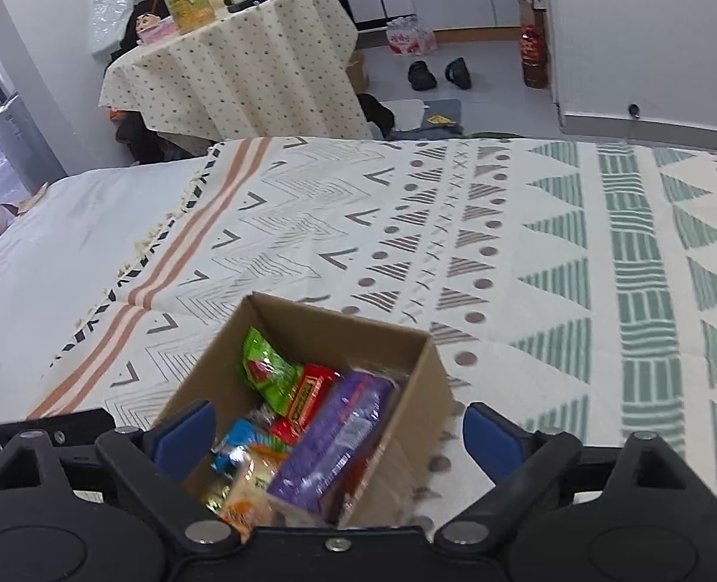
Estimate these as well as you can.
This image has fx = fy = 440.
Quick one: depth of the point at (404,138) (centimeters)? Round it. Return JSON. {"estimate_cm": 161}
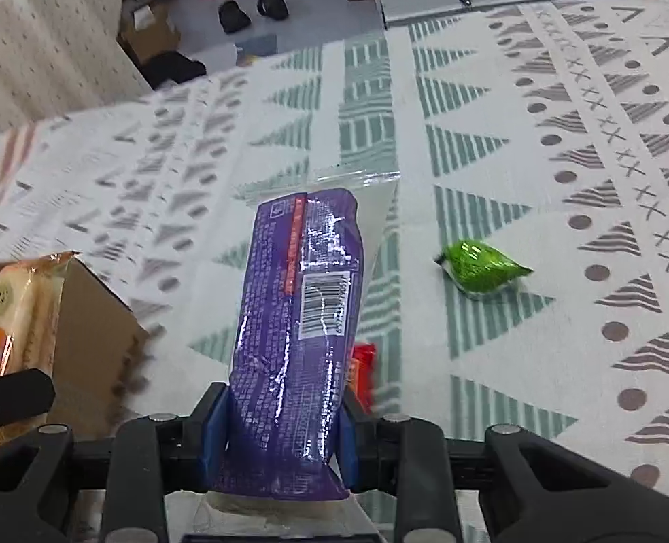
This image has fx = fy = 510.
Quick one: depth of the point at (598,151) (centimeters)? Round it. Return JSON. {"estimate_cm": 37}
